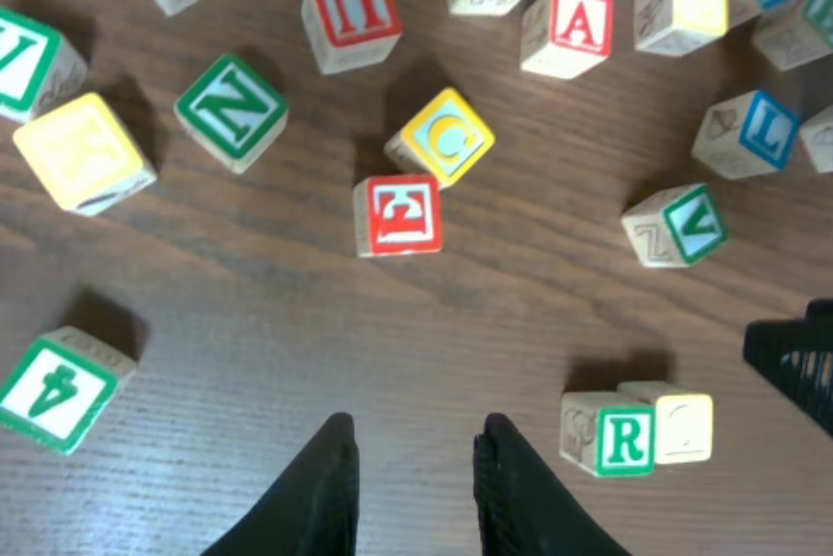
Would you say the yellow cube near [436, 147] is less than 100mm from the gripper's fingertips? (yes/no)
no
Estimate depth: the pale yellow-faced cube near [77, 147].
approx. 185mm
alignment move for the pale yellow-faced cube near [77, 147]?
112mm left, 22mm up
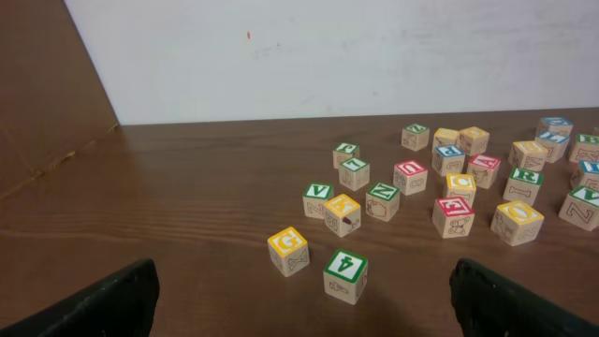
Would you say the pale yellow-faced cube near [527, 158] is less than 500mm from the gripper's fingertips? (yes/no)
yes
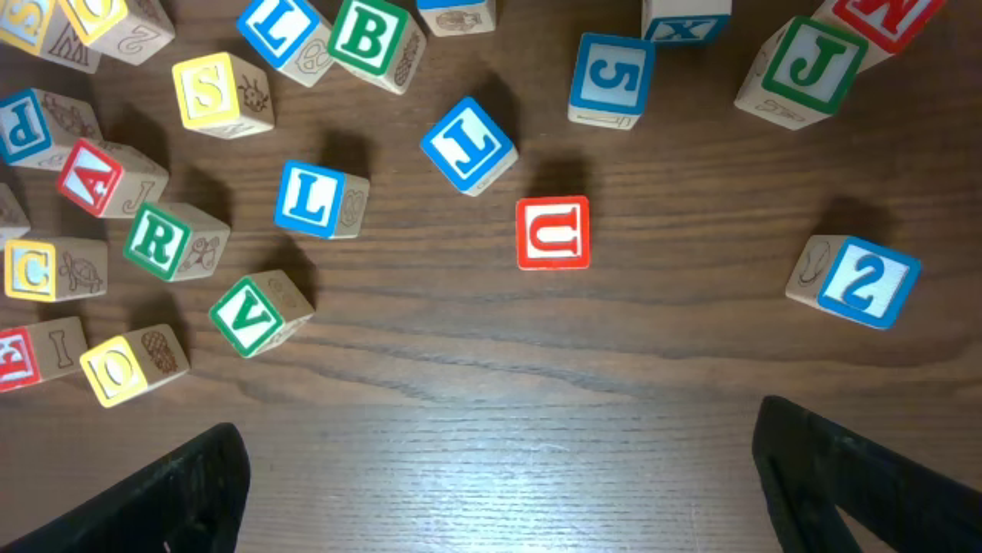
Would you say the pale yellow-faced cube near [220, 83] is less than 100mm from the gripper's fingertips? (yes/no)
no
